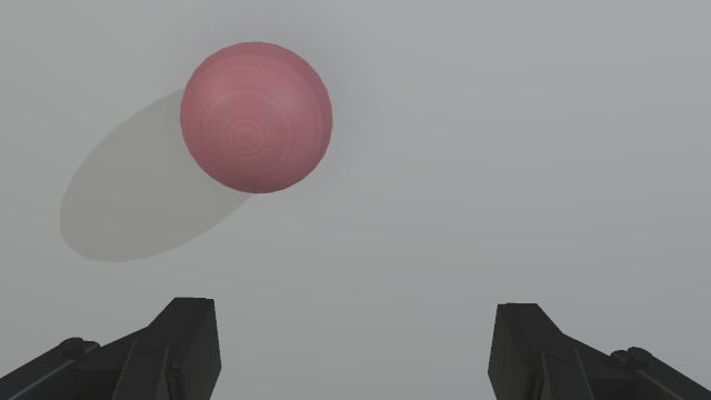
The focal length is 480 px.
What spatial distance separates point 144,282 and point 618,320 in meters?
0.317

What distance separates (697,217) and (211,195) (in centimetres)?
30.2

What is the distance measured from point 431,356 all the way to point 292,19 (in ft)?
0.774

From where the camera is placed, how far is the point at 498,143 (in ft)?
0.923

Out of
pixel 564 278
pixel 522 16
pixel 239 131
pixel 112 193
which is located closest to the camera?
pixel 239 131

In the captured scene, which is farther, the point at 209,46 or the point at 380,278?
the point at 380,278

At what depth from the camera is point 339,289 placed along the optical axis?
0.313m

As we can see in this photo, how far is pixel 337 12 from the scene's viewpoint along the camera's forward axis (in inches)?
9.95

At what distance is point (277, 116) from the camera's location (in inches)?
7.96

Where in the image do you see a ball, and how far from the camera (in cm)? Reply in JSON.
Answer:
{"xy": [256, 117], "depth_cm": 20.0}

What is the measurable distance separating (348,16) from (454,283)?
0.178 m

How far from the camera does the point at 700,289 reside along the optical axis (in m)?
0.323

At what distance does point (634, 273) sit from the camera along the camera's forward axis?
1.039 ft

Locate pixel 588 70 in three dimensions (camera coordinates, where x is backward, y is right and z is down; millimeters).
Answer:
(-268, 130, -72)

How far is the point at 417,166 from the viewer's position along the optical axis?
28.5 cm

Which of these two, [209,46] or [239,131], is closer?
[239,131]

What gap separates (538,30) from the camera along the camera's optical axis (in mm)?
259

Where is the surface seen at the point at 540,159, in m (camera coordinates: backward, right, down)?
(-0.286, 0.110, -0.024)
